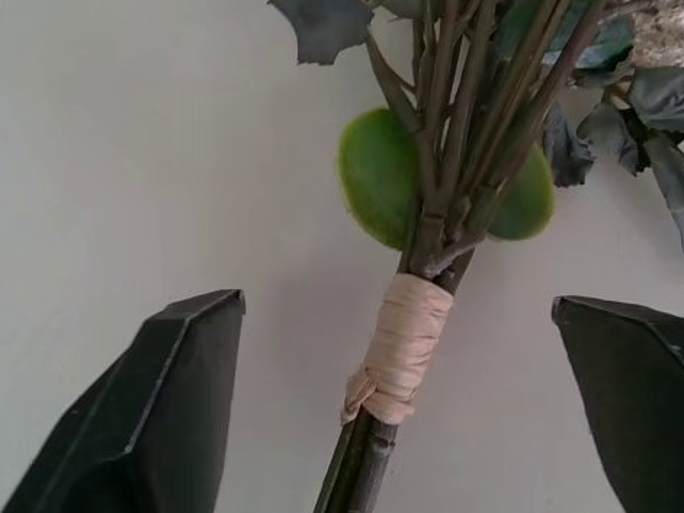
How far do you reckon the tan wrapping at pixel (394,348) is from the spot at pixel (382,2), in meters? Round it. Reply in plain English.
Taking depth into account, the tan wrapping at pixel (394,348) and the spot at pixel (382,2) are 0.07 meters apart.
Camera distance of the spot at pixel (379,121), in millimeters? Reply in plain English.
The spot at pixel (379,121) lies at roughly 115 millimeters from the camera.
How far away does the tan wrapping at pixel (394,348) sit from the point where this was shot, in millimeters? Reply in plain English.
The camera sees the tan wrapping at pixel (394,348) at a depth of 103 millimeters.
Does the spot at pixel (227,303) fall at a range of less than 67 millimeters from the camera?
no
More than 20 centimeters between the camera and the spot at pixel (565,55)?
no
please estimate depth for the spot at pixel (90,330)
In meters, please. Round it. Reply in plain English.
The estimated depth of the spot at pixel (90,330) from the camera is 0.13 meters.
